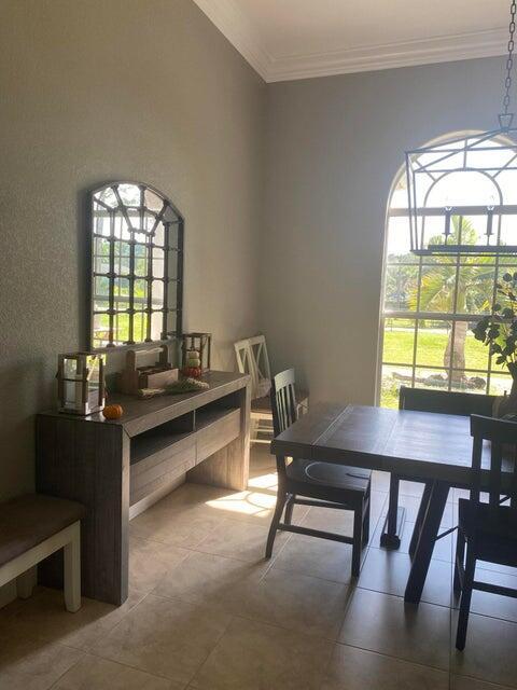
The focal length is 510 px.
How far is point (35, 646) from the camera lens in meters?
1.86

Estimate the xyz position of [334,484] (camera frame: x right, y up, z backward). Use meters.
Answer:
(0.36, -0.66, -2.42)

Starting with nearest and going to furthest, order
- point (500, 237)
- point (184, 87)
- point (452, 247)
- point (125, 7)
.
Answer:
point (452, 247)
point (125, 7)
point (184, 87)
point (500, 237)

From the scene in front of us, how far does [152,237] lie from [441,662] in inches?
94.6

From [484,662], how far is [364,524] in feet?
2.85

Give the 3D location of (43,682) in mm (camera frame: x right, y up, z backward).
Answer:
(-710, -1115, -1688)

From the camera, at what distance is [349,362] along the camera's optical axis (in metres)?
4.37

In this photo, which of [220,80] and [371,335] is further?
[371,335]

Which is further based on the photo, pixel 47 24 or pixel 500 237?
pixel 500 237

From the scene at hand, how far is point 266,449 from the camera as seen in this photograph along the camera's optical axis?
422cm

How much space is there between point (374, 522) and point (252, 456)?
129 centimetres

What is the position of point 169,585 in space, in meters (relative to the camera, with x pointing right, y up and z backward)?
(-0.39, -1.07, -2.26)

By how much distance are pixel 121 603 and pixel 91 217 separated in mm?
1697

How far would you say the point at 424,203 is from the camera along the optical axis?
188cm

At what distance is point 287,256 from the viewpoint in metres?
4.49

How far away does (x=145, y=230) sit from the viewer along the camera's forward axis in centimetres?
283

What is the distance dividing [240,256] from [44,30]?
224 cm

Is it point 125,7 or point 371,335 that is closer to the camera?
point 125,7

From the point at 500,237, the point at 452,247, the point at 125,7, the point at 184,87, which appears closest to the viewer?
the point at 452,247

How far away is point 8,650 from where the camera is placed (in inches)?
72.2

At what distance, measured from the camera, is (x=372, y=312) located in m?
4.26

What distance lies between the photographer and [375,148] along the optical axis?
4129 millimetres

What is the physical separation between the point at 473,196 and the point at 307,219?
1320mm
